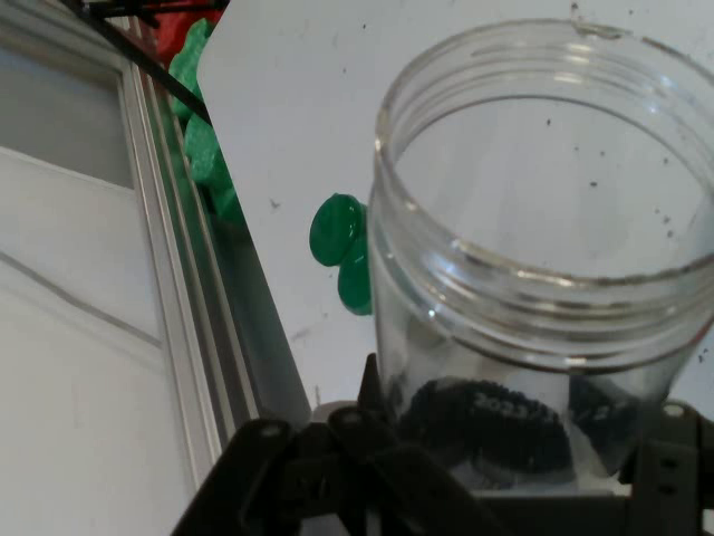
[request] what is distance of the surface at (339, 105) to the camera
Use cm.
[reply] 53 cm
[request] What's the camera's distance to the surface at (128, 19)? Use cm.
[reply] 108 cm
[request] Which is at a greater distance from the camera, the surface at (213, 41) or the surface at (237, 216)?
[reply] the surface at (237, 216)
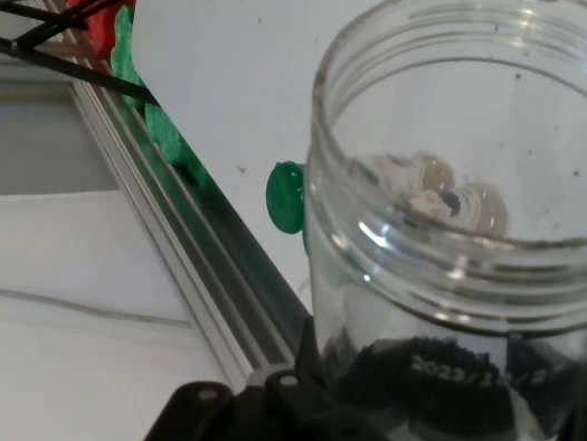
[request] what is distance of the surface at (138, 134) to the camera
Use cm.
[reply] 92 cm
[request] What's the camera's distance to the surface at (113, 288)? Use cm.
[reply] 76 cm
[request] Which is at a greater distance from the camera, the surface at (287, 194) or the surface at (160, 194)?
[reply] the surface at (160, 194)
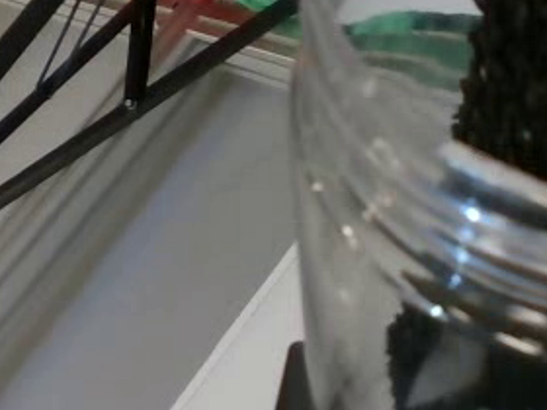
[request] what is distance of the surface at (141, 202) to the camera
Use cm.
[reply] 114 cm
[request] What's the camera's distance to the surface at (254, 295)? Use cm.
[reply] 96 cm
